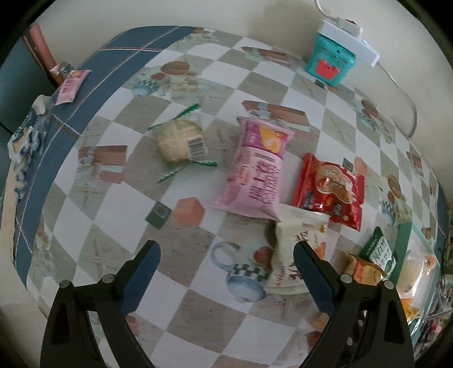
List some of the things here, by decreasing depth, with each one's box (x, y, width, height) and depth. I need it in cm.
- cream snack packet: [265, 204, 64, 91], 15.7 cm
- red snack packet: [293, 153, 72, 78], 15.6 cm
- pink snack packet: [213, 117, 81, 104], 14.5 cm

